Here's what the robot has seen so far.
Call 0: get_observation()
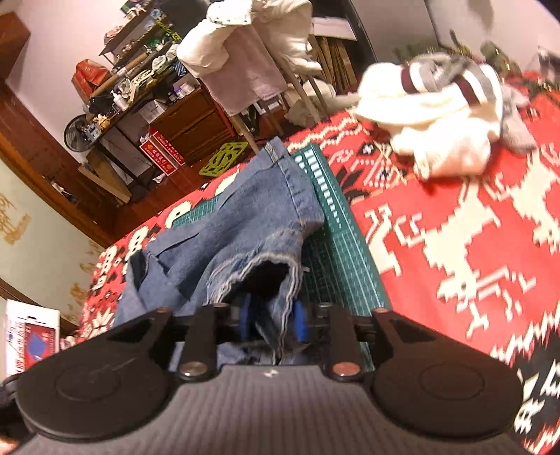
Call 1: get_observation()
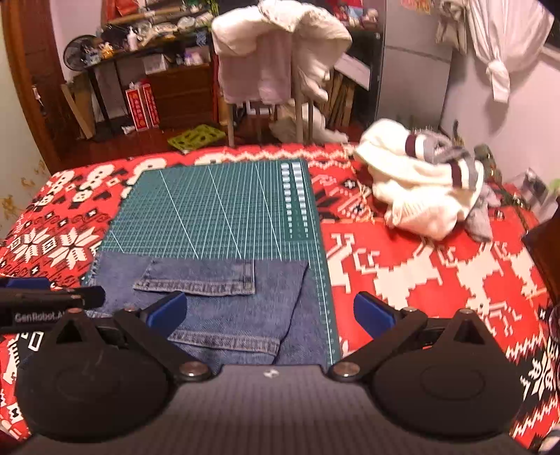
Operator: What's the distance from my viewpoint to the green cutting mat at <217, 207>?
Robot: ~35.3 cm
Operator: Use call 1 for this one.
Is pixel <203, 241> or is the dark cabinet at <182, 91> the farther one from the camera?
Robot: the dark cabinet at <182, 91>
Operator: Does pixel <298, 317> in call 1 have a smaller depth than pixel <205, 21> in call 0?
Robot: yes
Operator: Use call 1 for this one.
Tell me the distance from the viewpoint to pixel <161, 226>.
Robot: ~33.1 cm
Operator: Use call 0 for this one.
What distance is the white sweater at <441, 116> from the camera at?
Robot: ~19.7 cm
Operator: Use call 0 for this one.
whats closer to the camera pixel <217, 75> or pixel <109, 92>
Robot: pixel <217, 75>
